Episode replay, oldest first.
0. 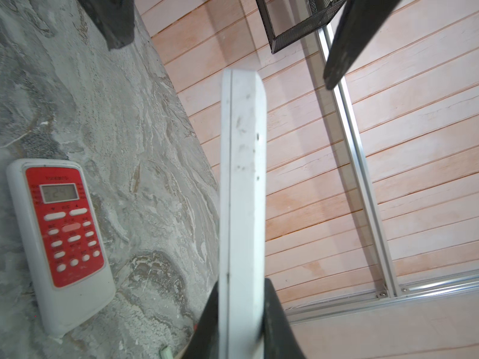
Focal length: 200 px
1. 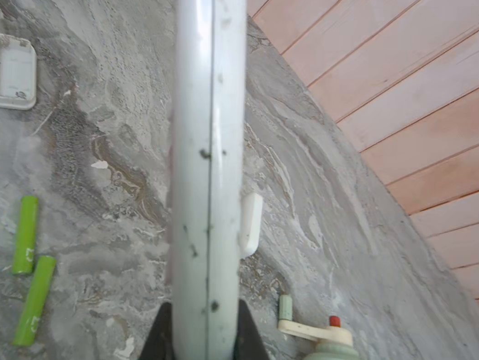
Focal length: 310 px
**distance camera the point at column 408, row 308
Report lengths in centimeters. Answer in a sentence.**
That's 44.8 cm.

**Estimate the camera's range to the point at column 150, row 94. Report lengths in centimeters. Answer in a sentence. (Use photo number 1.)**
Its depth is about 28.1 cm.

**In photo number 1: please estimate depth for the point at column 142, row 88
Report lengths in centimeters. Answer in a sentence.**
The depth is 27.9 cm.

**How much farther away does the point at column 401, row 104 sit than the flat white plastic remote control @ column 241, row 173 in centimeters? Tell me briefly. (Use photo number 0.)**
Roughly 44.4 cm farther from the camera.

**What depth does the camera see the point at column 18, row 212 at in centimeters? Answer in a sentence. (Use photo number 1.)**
It's 17.8 cm away.

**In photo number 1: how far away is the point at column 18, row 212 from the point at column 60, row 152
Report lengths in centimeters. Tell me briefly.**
Approximately 4.8 cm.

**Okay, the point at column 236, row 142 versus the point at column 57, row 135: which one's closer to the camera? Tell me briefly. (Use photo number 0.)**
Closer: the point at column 236, row 142

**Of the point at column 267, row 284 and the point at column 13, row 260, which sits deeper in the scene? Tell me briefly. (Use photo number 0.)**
The point at column 13, row 260, I'd say.

